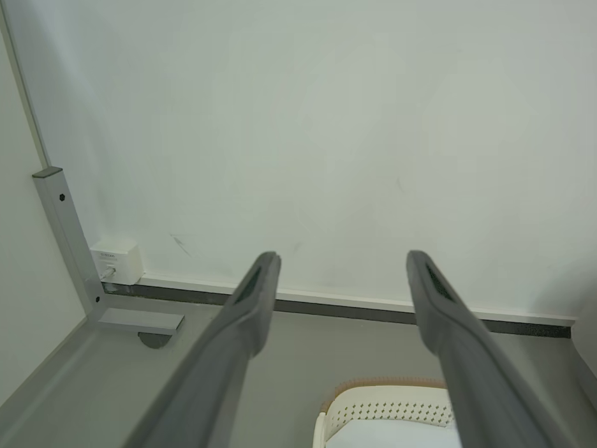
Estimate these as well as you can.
I'm trying to tell which is farther from the camera, the surface at x=513, y=424 or the basket at x=385, y=406.

the basket at x=385, y=406

Need to know how much deeper the surface at x=305, y=192 is than the surface at x=493, y=367. Give it in centimetres. No need to be exact.

58 cm

